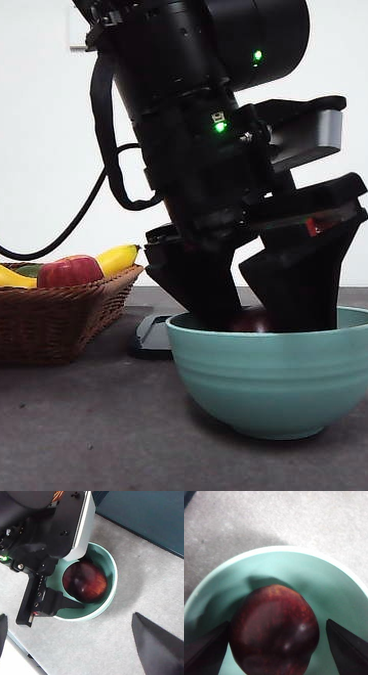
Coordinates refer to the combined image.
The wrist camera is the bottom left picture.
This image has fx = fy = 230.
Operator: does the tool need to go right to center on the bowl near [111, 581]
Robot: yes
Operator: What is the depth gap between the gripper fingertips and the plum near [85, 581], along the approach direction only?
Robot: around 0.173m
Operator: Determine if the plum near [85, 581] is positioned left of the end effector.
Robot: no
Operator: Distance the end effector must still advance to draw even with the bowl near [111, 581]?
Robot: around 0.184m
